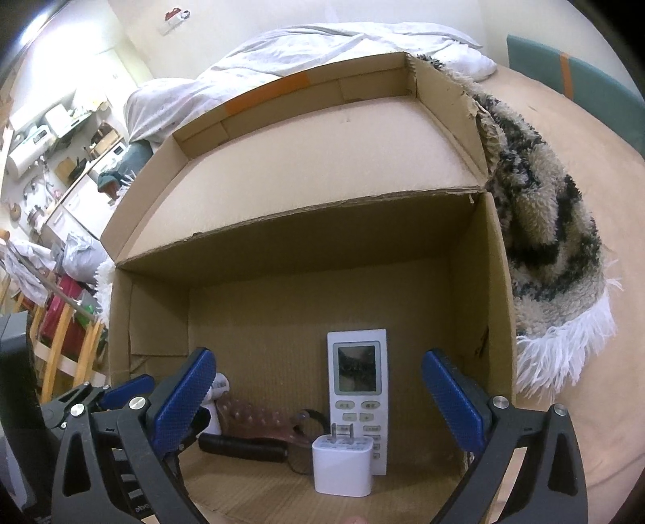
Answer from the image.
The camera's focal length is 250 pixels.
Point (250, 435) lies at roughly 193 millimeters from the camera.
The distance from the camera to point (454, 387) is 75 millimeters.
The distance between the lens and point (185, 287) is 254 millimeters.
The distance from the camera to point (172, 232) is 149 millimeters.
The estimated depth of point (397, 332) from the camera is 185 millimeters.
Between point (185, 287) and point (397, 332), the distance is 228 millimeters.
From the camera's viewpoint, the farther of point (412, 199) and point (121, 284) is point (121, 284).
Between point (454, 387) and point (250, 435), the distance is 196 millimeters.
